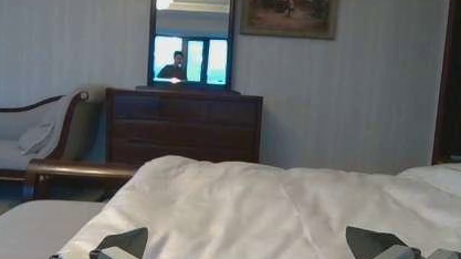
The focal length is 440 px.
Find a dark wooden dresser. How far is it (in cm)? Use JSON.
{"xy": [152, 124], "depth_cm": 321.6}
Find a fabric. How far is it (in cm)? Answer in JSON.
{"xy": [230, 216], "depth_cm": 101.7}
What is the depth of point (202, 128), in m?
3.228
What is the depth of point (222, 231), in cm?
90.9
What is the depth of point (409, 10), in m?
3.671
